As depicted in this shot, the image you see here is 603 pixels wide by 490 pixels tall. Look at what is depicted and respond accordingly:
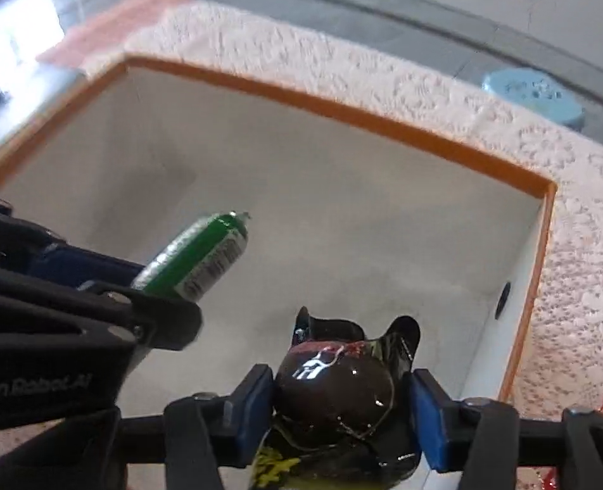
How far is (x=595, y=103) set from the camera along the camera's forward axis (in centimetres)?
114.2

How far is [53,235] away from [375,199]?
189 mm

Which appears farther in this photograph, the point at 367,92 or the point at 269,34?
the point at 269,34

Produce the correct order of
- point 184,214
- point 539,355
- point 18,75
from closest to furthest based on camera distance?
point 539,355 → point 184,214 → point 18,75

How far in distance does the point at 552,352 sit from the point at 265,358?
0.195 m

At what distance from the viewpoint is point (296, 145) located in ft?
0.949

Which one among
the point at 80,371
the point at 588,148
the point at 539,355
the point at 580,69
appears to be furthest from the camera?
the point at 580,69

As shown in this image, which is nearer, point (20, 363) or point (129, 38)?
point (20, 363)

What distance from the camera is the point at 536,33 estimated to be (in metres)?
1.325

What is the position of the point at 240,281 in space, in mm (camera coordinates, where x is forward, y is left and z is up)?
(329, 43, -25)

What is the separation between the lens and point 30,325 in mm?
91

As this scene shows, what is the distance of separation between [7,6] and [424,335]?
2733mm

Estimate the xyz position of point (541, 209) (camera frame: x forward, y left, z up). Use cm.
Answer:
(22.4, -12.4, 1.9)

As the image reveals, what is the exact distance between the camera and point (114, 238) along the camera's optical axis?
0.352m

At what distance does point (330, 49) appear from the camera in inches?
20.20

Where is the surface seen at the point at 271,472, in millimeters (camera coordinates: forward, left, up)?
(122, 9, -64)

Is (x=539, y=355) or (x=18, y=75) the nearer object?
(x=539, y=355)

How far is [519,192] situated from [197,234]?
0.535 feet

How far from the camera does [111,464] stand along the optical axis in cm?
7.3

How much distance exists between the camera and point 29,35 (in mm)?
1651

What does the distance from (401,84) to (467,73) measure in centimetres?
87.5

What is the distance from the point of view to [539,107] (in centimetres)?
86.3

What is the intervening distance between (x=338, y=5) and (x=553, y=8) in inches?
28.23
